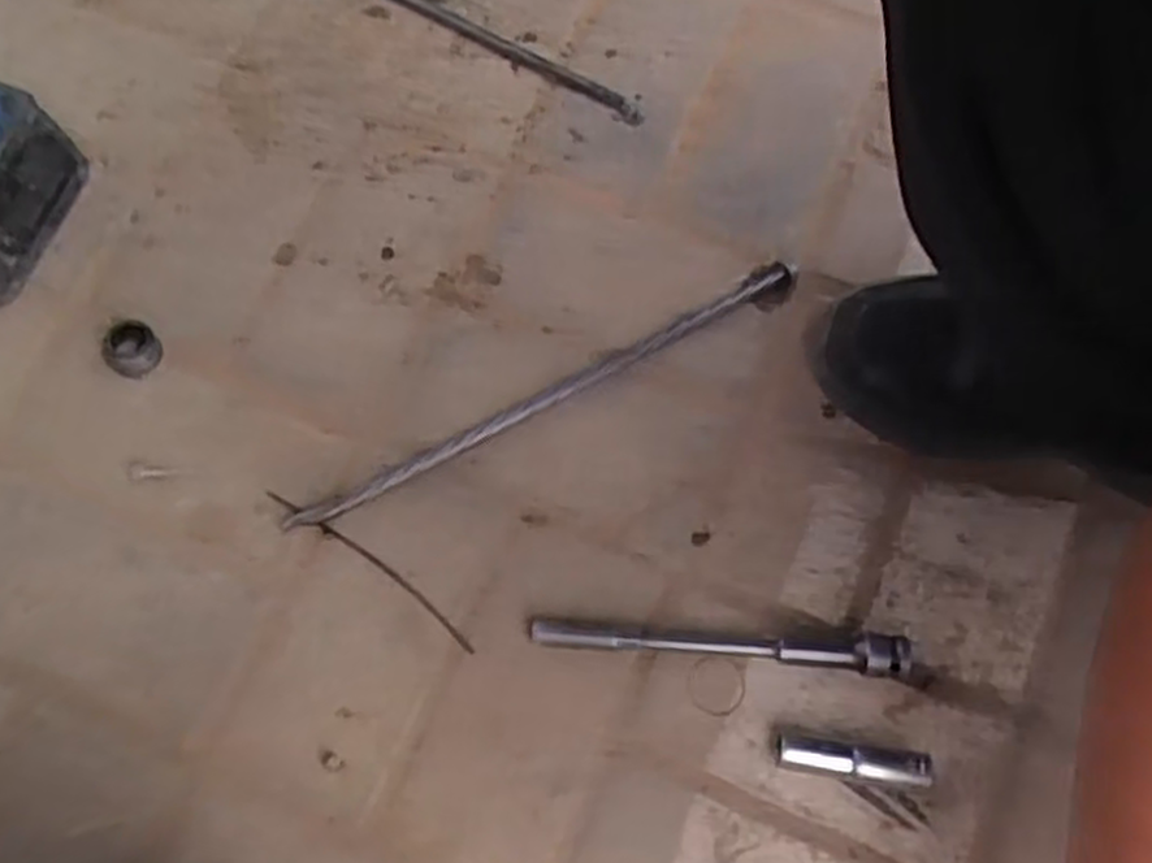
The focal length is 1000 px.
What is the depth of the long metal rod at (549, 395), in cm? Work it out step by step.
Opposite edges: (282, 527), (795, 269)
Real span across the line of sight ≈ 33.8 cm
Span in the image = √((795 - 282)² + (527 - 269)²) = 574 px
Depth = focal length × real span / span in the image = 1000 × 33.8 / 574 = 58.9 cm
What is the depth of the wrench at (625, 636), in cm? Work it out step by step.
Opposite edges: (530, 636), (913, 656)
Real span across the line of sight ≈ 21.0 cm
Span in the image = √((913 - 530)² + (656 - 636)²) = 384 px
Depth = focal length × real span / span in the image = 1000 × 21.0 / 384 = 54.7 cm
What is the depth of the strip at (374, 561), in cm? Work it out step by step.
Opposite edges: (270, 490), (474, 650)
Real span across the line of sight ≈ 14.5 cm
Span in the image = √((474 - 270)² + (650 - 490)²) = 259 px
Depth = focal length × real span / span in the image = 1000 × 14.5 / 259 = 56.0 cm
